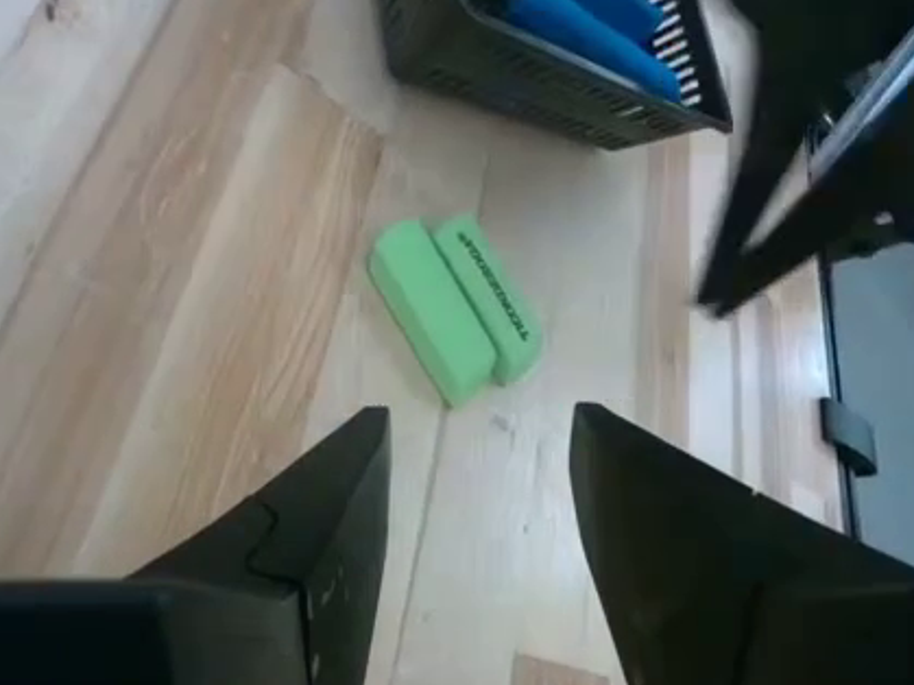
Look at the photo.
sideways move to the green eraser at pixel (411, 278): 0.014 m to the left
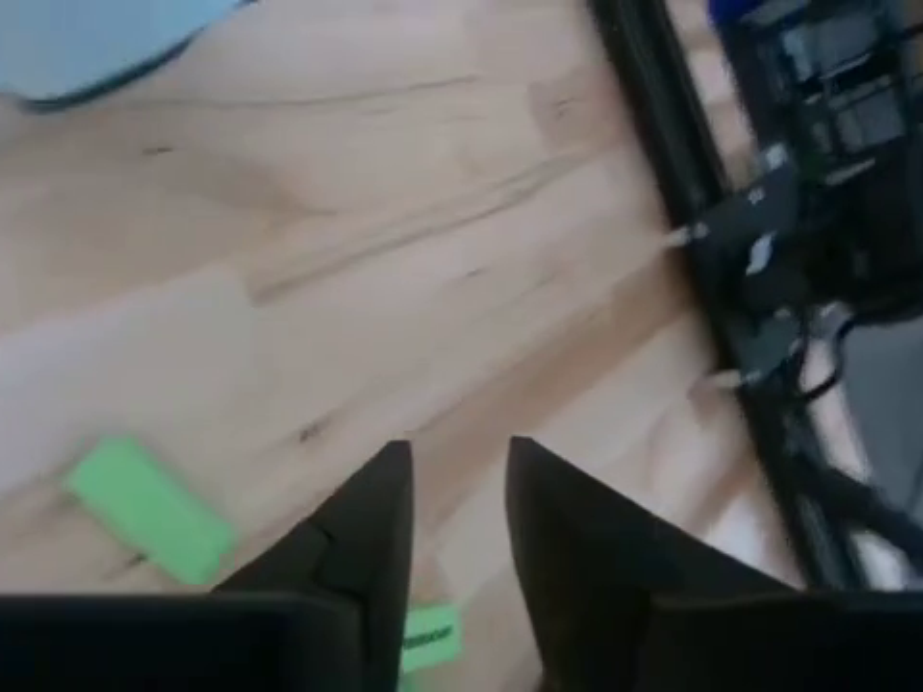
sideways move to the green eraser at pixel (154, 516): 0.092 m to the left
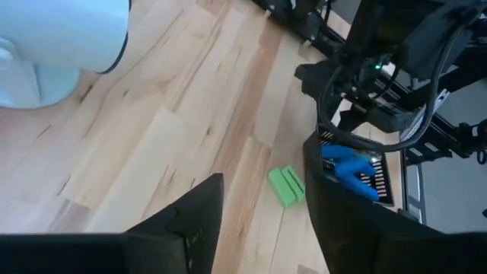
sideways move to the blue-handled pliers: 0.157 m to the right
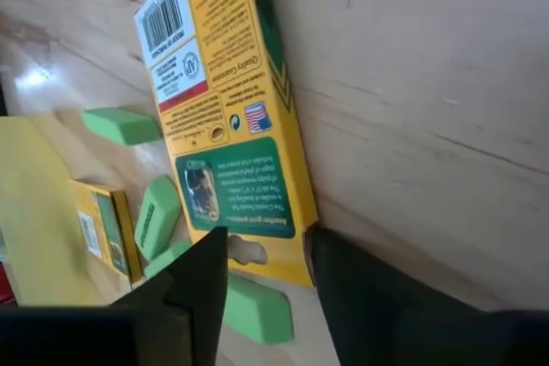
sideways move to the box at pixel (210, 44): 0.020 m to the left
